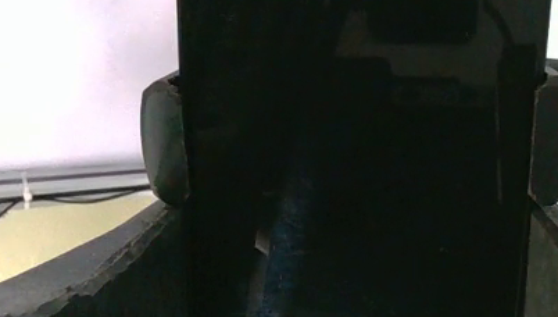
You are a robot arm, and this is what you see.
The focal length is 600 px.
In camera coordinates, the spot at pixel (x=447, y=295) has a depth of 121 mm.
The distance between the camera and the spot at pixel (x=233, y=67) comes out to 114 mm.
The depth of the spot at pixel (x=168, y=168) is 122 mm.
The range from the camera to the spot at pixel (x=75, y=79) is 672 mm.
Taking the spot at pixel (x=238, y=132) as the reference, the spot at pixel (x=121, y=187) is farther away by 636 mm.
